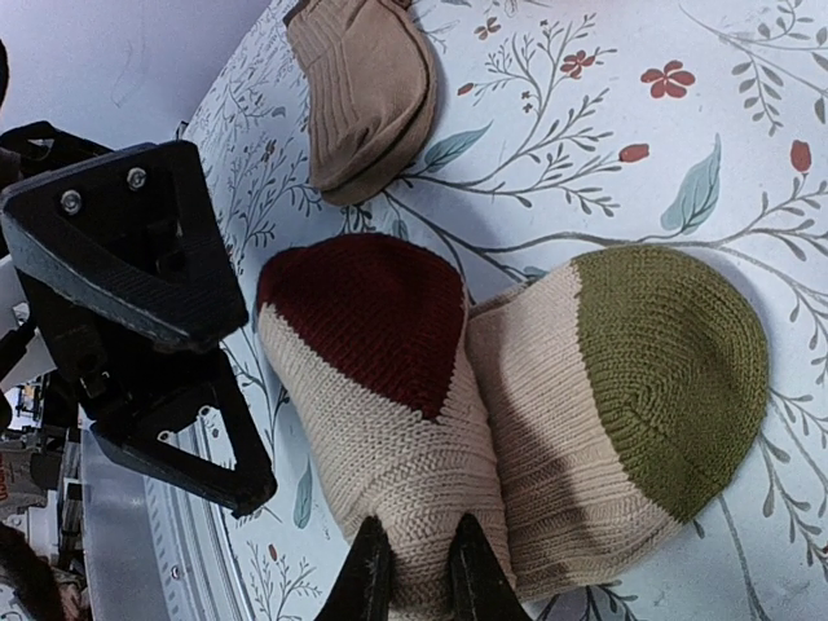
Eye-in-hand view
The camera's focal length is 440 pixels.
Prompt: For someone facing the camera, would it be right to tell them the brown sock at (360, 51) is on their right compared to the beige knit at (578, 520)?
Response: yes

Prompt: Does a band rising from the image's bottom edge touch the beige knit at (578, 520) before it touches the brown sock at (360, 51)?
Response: yes

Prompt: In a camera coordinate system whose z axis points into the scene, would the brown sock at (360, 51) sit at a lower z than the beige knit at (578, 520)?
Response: no

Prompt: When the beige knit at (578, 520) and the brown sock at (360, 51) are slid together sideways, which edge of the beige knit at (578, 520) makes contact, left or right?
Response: left

